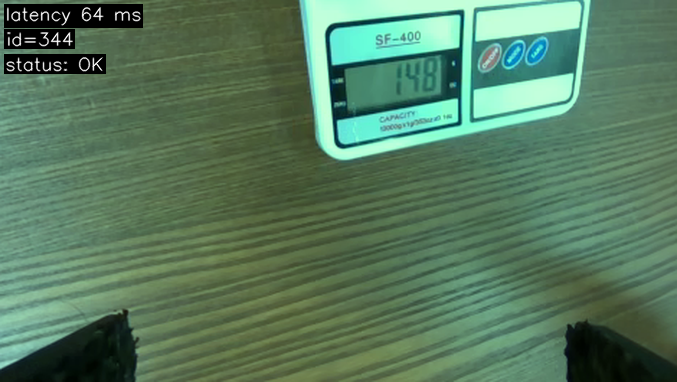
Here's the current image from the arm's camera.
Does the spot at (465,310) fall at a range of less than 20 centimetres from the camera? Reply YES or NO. NO
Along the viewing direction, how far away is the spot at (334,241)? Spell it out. Twenty-four centimetres
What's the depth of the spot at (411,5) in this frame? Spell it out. Twenty centimetres
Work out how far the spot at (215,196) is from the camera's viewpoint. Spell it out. Twenty-two centimetres
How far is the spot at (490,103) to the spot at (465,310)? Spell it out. Thirteen centimetres
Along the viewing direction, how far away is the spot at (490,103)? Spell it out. Twenty-three centimetres
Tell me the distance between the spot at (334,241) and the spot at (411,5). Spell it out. Twelve centimetres
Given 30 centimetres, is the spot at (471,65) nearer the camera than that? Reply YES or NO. YES
